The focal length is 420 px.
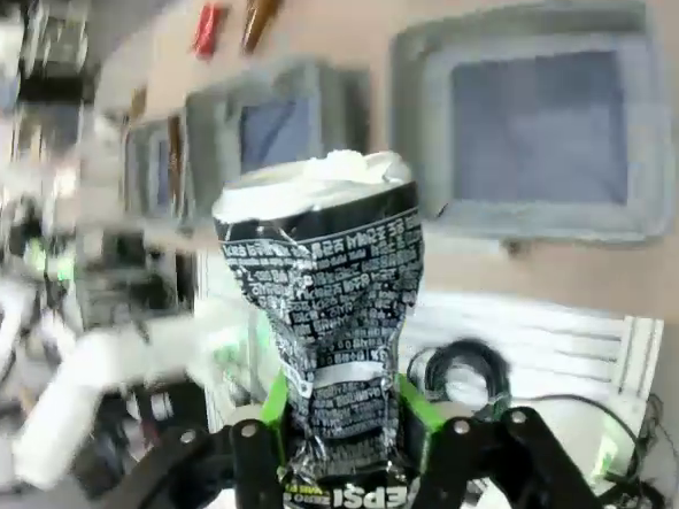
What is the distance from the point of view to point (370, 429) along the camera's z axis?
11.2cm

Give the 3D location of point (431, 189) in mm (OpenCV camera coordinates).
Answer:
(107, -76, 472)

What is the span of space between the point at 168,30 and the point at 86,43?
4.03 metres

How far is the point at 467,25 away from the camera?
380 millimetres

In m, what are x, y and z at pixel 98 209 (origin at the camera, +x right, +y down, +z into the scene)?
(-1.339, -0.254, 2.029)

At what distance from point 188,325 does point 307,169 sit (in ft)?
2.99

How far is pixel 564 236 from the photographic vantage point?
378 millimetres

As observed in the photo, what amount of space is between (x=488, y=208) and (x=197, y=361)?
29.73 inches

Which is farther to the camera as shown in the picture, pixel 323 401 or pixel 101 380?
pixel 101 380

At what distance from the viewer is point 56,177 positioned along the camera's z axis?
1.84 meters

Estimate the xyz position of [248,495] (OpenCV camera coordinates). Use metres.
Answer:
(-0.020, 0.053, 0.080)

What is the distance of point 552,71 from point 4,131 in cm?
449.0

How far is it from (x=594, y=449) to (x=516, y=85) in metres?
0.46

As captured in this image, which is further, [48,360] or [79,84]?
[79,84]

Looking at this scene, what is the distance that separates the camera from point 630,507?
378 millimetres

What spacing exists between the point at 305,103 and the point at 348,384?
55.6cm

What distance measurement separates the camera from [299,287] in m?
0.10

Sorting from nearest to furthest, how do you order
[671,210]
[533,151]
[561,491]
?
[561,491]
[671,210]
[533,151]

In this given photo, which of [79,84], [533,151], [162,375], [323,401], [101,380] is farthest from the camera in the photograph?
[79,84]

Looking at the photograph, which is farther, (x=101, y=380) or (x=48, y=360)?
(x=48, y=360)

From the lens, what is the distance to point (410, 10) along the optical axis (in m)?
0.48

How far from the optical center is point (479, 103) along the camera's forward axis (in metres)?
0.43

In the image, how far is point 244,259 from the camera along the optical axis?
0.325 feet
